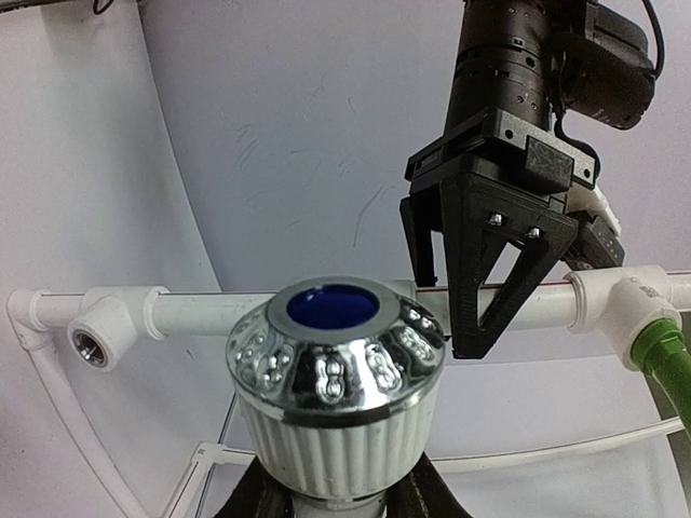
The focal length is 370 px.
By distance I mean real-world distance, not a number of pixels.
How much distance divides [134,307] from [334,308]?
17.3 centimetres

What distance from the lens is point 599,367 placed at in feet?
2.238

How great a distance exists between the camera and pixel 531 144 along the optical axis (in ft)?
0.428

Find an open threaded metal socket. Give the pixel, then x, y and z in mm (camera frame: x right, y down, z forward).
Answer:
(92, 341), at (-143, 48, 182)

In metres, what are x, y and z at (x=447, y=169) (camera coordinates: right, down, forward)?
(0.052, -0.042, 0.168)

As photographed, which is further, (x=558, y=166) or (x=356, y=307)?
(x=558, y=166)

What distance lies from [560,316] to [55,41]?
1.559ft

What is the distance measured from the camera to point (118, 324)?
0.187 meters

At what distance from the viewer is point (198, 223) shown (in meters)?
0.604

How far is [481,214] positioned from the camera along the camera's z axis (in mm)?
143

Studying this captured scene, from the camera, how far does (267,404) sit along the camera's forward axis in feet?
0.177

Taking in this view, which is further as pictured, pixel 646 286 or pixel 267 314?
pixel 646 286

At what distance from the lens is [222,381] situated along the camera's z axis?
0.651 metres

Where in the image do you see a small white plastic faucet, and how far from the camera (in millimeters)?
(335, 378), 54 millimeters

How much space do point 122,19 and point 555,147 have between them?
49.1 cm

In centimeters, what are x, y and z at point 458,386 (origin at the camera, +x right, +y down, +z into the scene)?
(25.0, 26.4, 71.6)

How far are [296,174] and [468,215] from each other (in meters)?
0.421

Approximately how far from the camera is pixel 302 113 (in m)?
0.479

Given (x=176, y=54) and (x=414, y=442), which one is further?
(x=176, y=54)
